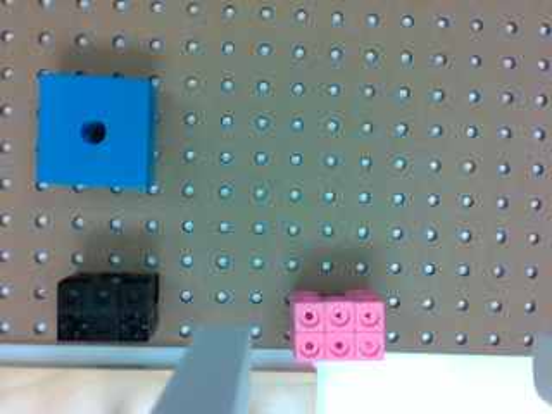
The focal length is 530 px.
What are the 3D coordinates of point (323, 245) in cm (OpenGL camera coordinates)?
(3.4, -2.9, -38.4)

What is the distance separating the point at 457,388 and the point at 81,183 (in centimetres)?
30.4

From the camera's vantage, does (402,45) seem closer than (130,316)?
No

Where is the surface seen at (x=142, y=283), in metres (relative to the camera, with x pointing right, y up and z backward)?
(-0.087, -0.050, -0.341)

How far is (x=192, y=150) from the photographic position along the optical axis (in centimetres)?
37.6

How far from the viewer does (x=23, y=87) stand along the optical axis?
0.37 metres

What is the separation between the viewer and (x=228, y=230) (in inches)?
14.96

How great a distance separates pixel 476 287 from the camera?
1.286 feet

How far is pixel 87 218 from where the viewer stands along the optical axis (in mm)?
374

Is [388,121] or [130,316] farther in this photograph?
[388,121]

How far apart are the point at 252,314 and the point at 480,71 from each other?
0.789 feet

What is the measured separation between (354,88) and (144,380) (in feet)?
0.83

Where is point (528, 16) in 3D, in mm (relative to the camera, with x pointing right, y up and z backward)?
(181, 136, -384)

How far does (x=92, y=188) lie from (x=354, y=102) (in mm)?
196

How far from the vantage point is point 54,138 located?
0.34 meters

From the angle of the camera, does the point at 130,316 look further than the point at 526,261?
No

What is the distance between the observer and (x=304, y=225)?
0.38 m

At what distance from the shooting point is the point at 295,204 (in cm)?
38.1

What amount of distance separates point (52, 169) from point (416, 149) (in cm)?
24.9

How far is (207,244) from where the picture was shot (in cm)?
37.9

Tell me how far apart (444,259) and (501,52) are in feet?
0.51
